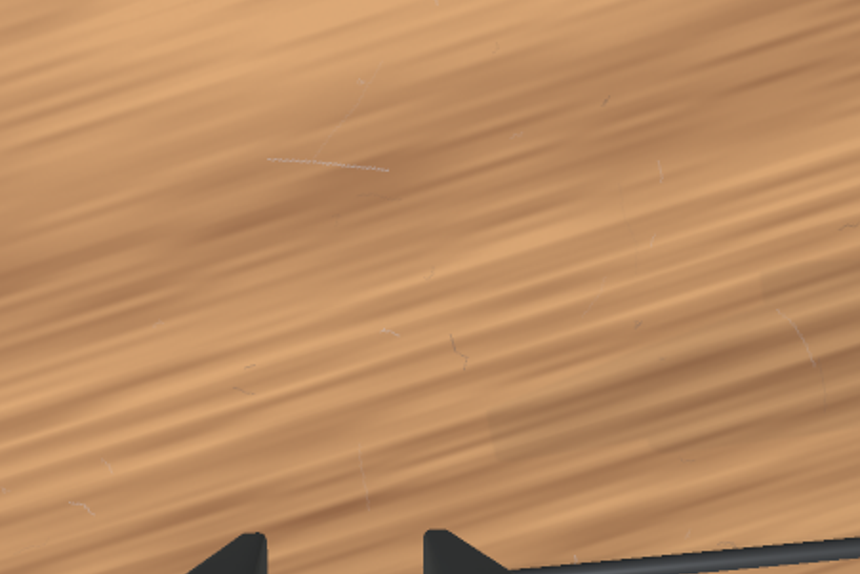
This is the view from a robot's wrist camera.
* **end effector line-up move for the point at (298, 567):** left 0.8 cm; down 1.7 cm
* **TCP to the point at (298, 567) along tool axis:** 3.5 cm
